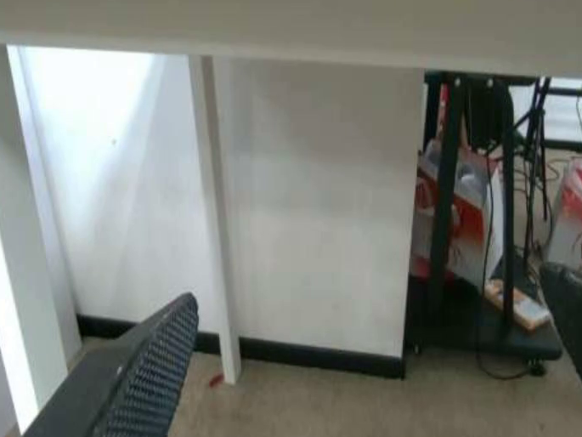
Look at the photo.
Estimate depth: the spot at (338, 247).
979 millimetres

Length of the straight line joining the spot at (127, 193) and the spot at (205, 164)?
293 millimetres

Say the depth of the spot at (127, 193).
1057 millimetres

